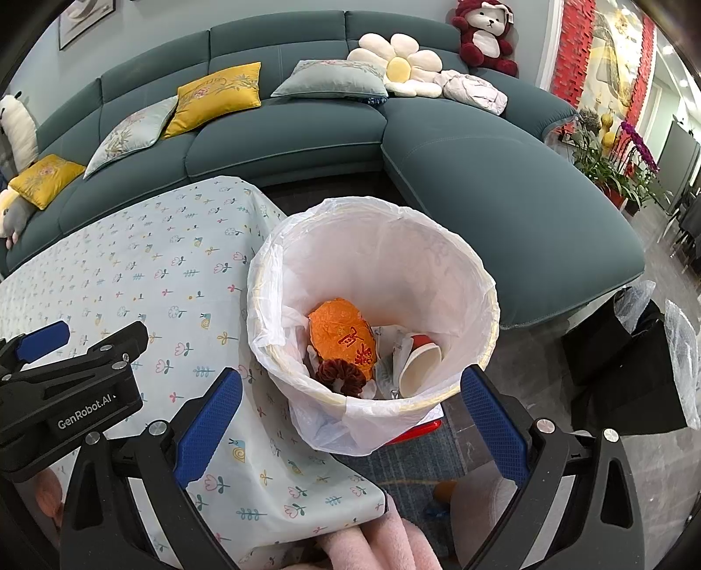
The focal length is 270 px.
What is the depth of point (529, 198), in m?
0.473
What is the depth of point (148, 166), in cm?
66.7
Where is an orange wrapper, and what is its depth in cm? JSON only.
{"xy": [339, 331], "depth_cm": 39.6}
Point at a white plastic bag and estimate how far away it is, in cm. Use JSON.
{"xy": [376, 254], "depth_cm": 37.1}
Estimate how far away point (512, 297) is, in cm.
40.1
